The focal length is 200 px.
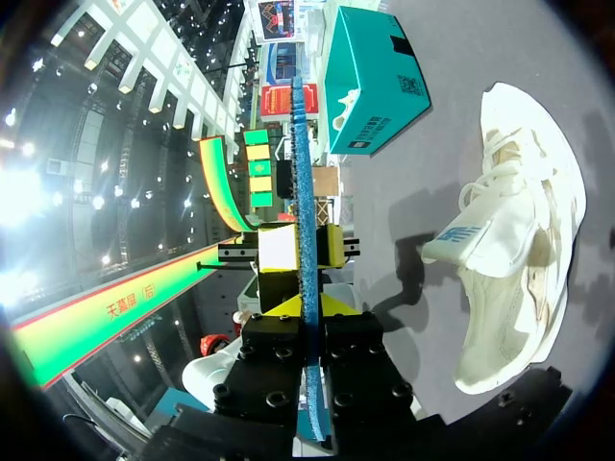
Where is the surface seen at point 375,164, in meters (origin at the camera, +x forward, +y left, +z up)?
(0.609, -0.201, 0.178)

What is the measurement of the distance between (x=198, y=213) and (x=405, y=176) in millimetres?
7592

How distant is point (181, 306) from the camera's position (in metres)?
5.351

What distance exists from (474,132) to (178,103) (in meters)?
7.445

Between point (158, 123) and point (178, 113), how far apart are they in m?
0.907

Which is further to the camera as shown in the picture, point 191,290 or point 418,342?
point 191,290

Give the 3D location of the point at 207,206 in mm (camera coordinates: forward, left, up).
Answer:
(7111, 4023, 530)

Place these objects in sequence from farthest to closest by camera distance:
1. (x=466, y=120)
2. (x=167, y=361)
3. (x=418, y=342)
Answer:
(x=167, y=361)
(x=418, y=342)
(x=466, y=120)

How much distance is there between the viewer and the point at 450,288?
26.9 centimetres

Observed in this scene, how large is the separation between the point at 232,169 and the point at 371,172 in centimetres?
747.3

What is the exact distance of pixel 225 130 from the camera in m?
7.043

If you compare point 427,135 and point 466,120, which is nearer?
point 466,120

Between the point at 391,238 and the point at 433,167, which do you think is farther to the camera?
the point at 391,238

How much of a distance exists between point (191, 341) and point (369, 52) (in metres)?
8.255

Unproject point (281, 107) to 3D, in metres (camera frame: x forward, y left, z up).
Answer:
(6.422, 1.096, 4.055)

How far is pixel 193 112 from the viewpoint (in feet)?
18.223

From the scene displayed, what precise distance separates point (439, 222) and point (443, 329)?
19.6cm

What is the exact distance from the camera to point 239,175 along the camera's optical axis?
7.365m

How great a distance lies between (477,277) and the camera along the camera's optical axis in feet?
0.423

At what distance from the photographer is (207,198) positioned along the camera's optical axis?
706.9 centimetres

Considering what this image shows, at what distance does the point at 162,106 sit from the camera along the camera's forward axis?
422.4 centimetres

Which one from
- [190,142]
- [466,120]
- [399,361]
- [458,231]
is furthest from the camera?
[190,142]

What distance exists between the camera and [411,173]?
1.291ft
